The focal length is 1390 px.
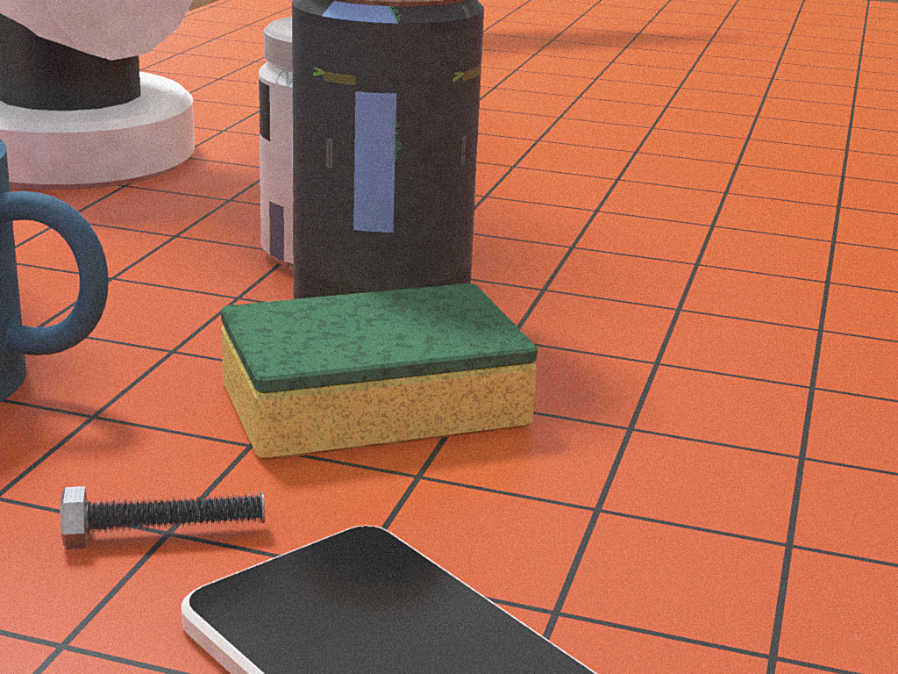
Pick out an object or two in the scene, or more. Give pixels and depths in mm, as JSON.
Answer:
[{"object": "sponge", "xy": [375, 369], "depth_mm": 458}]

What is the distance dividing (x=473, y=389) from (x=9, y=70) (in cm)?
37.4

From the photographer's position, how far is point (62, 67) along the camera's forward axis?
712 mm

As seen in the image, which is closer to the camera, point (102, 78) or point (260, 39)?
point (102, 78)

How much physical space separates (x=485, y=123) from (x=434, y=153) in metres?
0.35

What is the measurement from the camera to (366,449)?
1.541 ft

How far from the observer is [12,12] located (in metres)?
0.70

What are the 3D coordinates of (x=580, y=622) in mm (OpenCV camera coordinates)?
(36, 79, 383)

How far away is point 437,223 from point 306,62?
0.255 ft

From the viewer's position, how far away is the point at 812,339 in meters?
0.57

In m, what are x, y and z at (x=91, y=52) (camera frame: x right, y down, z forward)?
(-0.178, -0.142, 0.694)

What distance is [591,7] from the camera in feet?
4.12

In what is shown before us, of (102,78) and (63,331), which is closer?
(63,331)

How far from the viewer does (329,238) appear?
537 millimetres

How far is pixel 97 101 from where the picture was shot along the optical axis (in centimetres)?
72.6

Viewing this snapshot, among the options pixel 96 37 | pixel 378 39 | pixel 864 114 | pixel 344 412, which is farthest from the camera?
pixel 864 114

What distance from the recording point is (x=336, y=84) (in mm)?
511

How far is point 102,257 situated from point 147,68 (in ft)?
1.74
